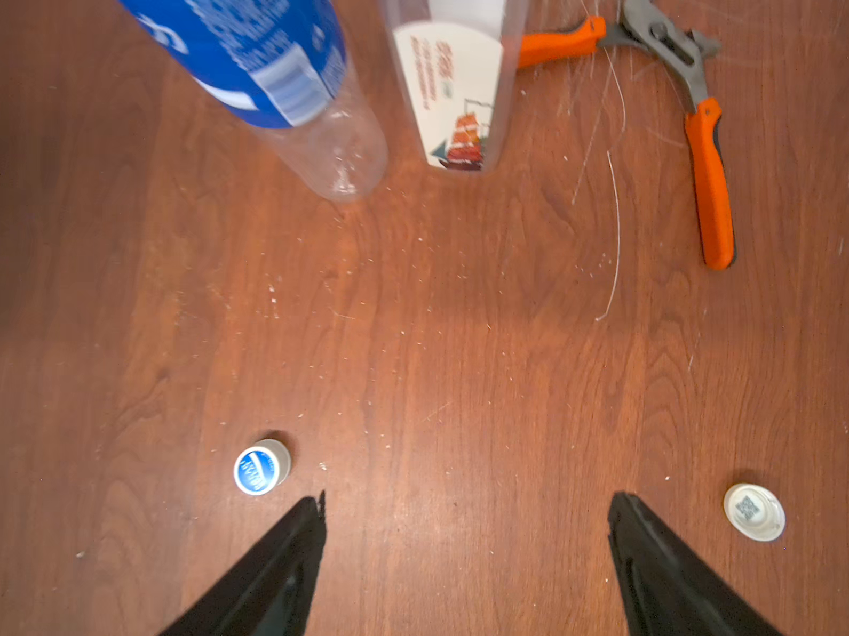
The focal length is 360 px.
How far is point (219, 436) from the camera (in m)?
0.248
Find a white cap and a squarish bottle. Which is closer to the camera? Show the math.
White cap: pixel (755, 514), depth ≈ 23.6 cm
Squarish bottle: pixel (261, 51), depth ≈ 12.3 cm
Comparison: 12.3 < 23.6
Closer: squarish bottle
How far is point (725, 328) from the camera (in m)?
0.261
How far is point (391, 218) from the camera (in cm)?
25.9
